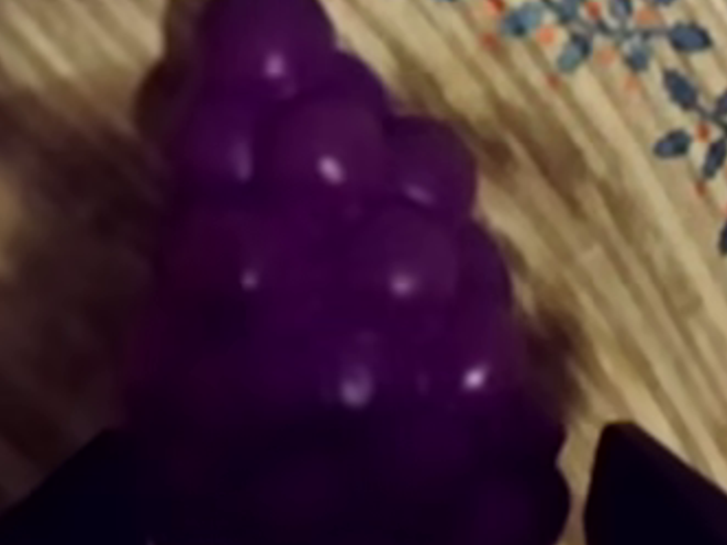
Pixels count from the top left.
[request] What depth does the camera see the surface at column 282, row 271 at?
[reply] 10.7 centimetres.
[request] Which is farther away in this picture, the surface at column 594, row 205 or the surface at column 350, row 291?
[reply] The surface at column 594, row 205 is more distant.
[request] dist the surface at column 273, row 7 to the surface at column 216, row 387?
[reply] I'd say 5.1 centimetres.
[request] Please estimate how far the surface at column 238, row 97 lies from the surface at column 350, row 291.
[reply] They're about 3.0 centimetres apart.
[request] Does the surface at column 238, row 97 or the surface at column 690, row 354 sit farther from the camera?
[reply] the surface at column 690, row 354
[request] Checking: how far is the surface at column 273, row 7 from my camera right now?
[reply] Looks like 11.0 centimetres.
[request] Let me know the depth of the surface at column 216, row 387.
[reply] It's roughly 10.6 centimetres from the lens.
